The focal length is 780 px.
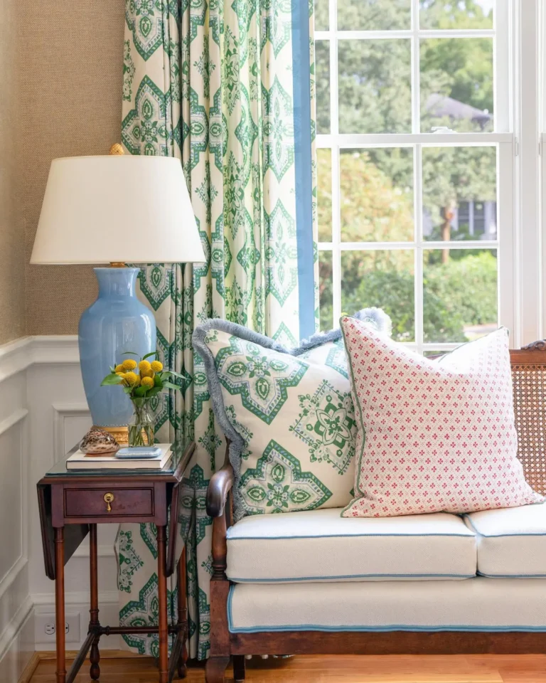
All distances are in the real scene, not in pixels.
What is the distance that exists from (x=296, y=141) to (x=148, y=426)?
3.54ft

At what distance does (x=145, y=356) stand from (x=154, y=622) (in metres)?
0.99

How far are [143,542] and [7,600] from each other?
1.46 ft

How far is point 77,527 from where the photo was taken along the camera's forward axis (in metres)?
2.36

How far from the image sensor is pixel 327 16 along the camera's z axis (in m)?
2.85

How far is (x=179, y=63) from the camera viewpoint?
2.53 metres

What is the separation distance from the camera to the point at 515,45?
2779 millimetres

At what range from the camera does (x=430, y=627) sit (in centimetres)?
195

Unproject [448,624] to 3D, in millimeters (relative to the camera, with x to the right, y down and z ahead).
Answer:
(436, 701, 1943)

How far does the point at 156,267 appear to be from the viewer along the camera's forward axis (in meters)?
2.53

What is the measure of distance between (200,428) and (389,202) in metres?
1.11

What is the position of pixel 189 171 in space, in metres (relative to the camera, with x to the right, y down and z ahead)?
(-0.27, -0.55, 2.52)

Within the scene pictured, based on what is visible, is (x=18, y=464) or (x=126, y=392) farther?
(x=18, y=464)

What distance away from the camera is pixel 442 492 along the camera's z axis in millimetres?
2102

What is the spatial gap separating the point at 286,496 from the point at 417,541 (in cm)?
42

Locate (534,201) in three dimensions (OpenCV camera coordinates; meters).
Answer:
(0.92, -0.49, 2.77)

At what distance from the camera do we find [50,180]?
2162 millimetres

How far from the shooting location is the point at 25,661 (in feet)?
8.32

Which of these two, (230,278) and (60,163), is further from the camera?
(230,278)

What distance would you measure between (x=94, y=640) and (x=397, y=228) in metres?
1.76

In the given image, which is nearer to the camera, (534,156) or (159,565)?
(159,565)
